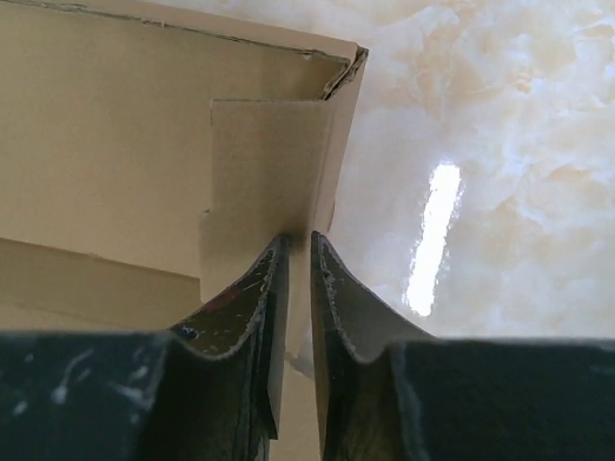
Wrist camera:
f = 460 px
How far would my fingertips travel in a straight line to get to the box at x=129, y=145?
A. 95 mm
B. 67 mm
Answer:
A
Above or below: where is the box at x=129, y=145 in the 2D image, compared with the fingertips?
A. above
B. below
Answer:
A
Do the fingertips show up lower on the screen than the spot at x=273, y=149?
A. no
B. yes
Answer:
B
